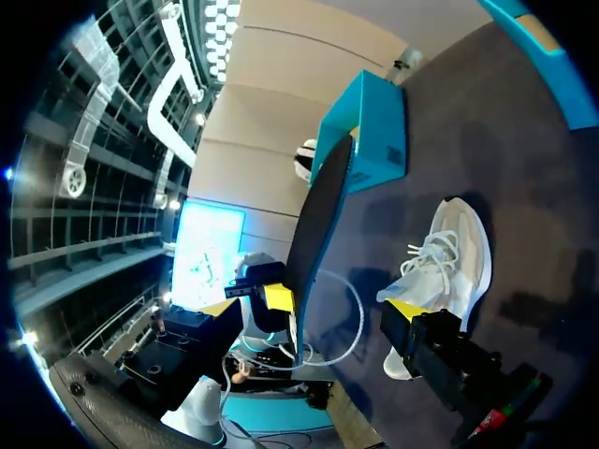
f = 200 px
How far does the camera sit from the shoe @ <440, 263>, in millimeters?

208 mm.

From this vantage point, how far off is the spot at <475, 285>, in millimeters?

190 mm.

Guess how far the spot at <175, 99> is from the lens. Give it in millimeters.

3839 mm.

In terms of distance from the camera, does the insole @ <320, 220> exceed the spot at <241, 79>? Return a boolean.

False

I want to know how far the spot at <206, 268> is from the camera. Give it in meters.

1.632 m.

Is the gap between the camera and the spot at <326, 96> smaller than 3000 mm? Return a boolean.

True

